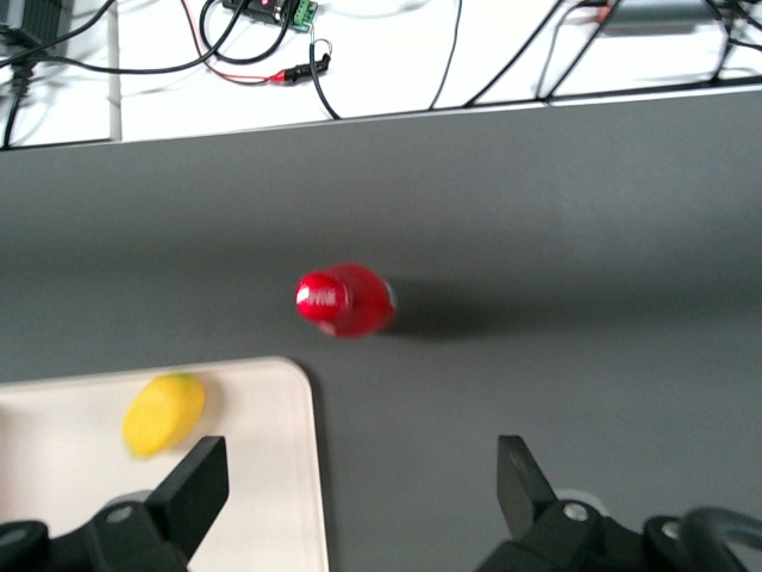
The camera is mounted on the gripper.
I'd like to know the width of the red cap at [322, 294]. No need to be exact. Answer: The red cap at [322, 294]: about 3 cm.
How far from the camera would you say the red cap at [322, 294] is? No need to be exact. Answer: It's 25 cm away.
